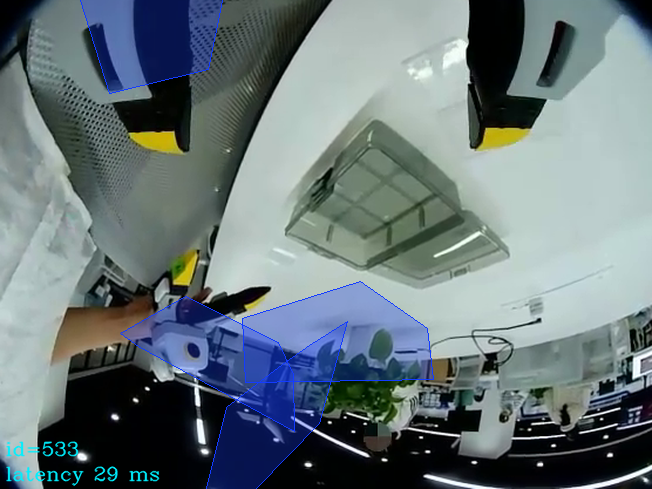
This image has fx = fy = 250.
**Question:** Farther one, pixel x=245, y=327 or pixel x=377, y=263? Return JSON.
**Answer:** {"result": "pixel x=245, y=327"}

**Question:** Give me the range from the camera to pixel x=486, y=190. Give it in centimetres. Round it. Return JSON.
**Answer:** {"result_cm": 22}

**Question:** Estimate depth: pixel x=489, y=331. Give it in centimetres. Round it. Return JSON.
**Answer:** {"result_cm": 62}

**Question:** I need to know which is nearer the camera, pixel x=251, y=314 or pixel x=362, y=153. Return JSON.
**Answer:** {"result": "pixel x=362, y=153"}

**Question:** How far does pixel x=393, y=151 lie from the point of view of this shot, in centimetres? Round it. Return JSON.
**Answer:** {"result_cm": 17}

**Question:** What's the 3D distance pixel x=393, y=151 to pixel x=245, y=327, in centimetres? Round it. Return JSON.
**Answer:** {"result_cm": 143}

